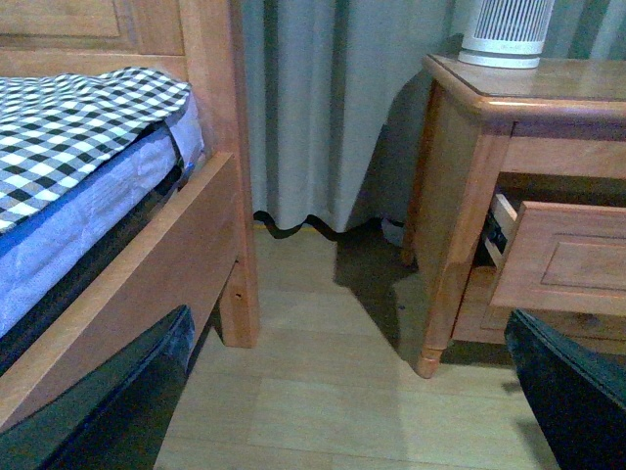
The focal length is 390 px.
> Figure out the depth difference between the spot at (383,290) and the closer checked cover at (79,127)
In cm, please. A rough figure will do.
~58 centimeters
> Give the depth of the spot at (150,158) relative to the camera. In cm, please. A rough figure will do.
~38 centimeters
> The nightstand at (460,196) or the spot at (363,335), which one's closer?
the nightstand at (460,196)
